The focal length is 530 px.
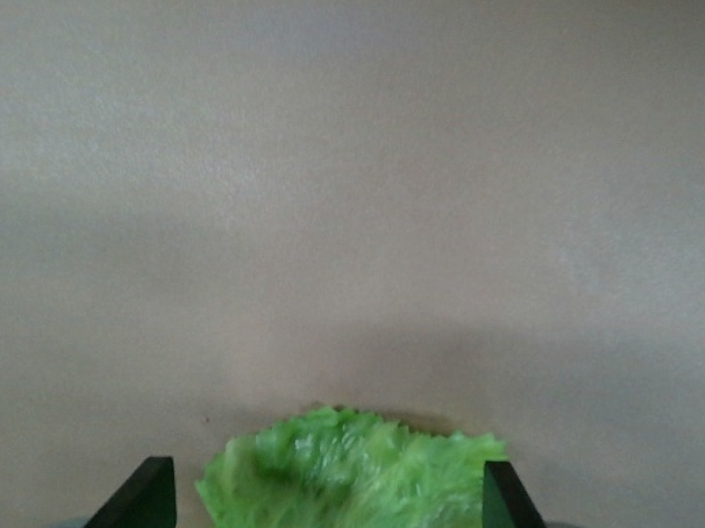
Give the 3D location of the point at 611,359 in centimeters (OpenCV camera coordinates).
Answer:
(9.3, 3.4, 18.4)

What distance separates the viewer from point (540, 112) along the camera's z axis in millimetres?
183

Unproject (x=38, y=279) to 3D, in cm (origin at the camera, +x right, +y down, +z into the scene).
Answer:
(-11.0, 0.6, 18.7)

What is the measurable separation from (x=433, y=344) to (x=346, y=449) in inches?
1.87

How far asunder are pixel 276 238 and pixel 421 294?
54mm

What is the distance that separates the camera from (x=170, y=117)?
0.607 ft

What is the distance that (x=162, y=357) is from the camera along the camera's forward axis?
0.19m

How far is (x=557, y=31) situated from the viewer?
7.18 inches

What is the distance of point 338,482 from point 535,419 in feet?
0.24

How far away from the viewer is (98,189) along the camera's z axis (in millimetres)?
186

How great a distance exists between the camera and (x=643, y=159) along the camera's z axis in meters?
0.18

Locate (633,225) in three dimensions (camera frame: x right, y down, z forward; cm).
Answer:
(9.9, -1.4, 18.3)

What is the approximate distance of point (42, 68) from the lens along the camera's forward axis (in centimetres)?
18.5

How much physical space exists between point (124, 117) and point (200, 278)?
0.201 feet

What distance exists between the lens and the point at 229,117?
0.18 metres

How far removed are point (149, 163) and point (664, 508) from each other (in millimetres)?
222

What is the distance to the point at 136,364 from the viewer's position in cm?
18.7

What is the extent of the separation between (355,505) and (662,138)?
166mm
